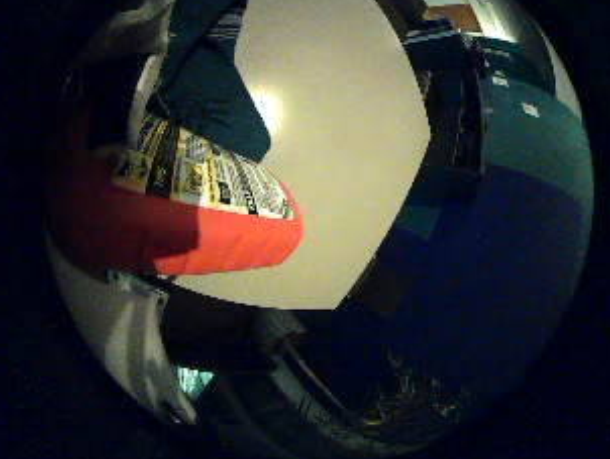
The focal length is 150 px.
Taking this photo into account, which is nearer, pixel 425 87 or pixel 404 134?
pixel 404 134

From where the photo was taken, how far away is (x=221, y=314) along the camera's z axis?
1361 millimetres

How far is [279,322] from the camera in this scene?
4.517 ft

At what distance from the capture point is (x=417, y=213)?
1.26 meters

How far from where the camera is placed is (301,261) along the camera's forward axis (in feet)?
1.04

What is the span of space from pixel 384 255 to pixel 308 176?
4.756 ft

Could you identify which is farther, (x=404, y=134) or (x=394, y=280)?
(x=394, y=280)

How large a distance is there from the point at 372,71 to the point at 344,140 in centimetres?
20.1

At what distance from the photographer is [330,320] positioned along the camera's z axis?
5.280 ft

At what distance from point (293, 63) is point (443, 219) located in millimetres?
1590

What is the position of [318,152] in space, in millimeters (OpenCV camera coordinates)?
(21, -126, 229)

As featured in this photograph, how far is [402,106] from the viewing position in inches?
11.44

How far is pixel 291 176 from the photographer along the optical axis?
226mm

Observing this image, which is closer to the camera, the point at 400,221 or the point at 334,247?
the point at 334,247

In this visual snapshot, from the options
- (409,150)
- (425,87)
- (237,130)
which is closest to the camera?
(237,130)

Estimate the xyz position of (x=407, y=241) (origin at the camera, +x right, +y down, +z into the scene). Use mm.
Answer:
(956, 158, 1278)

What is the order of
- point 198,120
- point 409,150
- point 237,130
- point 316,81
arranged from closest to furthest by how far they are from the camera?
point 198,120
point 237,130
point 316,81
point 409,150

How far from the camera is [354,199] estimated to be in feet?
1.06

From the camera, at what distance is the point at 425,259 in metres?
1.12

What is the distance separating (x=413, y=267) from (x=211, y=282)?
4.890 feet

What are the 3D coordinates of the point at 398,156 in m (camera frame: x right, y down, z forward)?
(0.280, -0.204, 0.362)

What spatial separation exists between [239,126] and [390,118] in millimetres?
375

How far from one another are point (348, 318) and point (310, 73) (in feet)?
5.99
